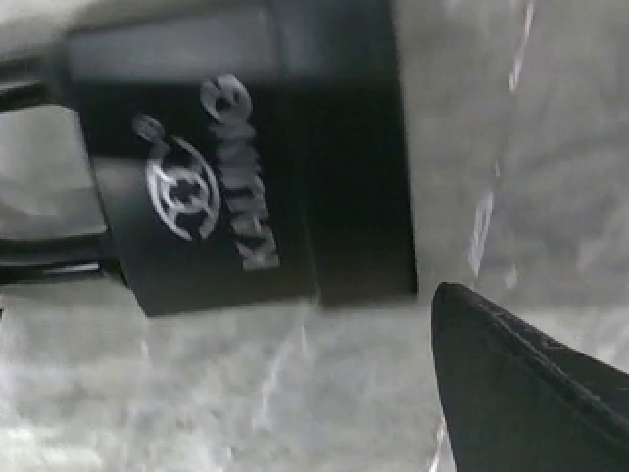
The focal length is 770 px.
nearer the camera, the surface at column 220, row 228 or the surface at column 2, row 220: the surface at column 220, row 228
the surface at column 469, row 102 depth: 5.5 inches
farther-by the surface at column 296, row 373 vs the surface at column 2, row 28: 1.8 inches
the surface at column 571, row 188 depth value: 5.9 inches
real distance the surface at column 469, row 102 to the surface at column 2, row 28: 3.2 inches
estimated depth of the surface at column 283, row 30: 4.0 inches
